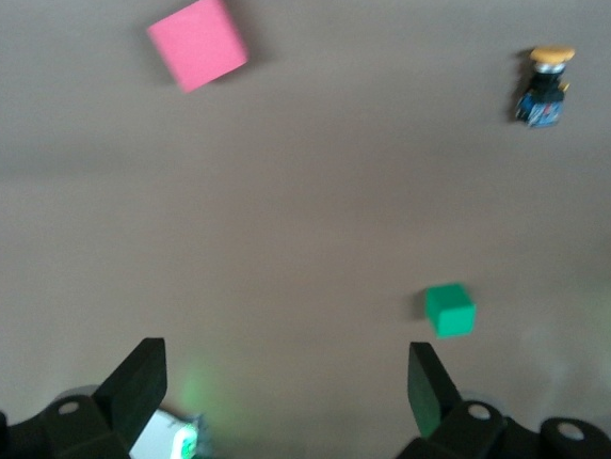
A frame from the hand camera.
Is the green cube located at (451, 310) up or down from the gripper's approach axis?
To aim directly at the green cube located at (451, 310), the end effector must shift, in its own frame, down.
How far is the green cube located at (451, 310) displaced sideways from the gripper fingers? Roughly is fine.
Roughly 0.19 m right for the green cube located at (451, 310).
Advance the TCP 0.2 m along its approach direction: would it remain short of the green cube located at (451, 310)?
yes
